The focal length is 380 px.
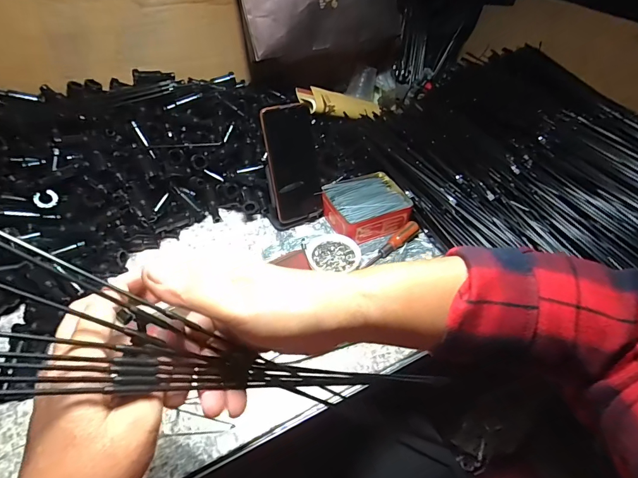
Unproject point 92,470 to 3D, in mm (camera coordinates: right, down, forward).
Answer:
(-106, 108, 186)

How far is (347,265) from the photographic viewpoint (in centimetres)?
52.8

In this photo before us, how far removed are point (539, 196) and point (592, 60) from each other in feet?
1.236

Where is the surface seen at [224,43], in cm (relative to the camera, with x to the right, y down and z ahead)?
(-17.3, -36.2, 69.2)

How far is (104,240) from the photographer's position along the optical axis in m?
0.521

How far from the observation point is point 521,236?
0.505 meters

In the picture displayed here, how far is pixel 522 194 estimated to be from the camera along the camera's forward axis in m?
0.527

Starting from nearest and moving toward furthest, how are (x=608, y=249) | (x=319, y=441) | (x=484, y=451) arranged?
(x=608, y=249) < (x=319, y=441) < (x=484, y=451)

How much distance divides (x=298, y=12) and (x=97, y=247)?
47.3 centimetres

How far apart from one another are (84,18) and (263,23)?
0.892 feet

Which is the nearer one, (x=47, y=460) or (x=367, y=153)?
(x=47, y=460)

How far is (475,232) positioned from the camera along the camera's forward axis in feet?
1.737

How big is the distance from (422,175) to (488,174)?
9.8 centimetres

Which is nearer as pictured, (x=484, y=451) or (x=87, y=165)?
(x=87, y=165)

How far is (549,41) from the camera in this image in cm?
72.1

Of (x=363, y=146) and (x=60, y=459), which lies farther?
(x=363, y=146)

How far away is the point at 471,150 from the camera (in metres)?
0.588

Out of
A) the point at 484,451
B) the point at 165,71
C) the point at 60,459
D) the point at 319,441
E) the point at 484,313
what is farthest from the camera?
the point at 484,451

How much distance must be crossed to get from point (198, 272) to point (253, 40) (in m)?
0.391

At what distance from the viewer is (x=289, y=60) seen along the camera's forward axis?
714 mm

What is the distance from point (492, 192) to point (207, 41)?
0.556 meters

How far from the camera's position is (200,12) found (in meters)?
0.647

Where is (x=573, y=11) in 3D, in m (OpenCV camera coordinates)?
(0.476, -0.426, 0.665)
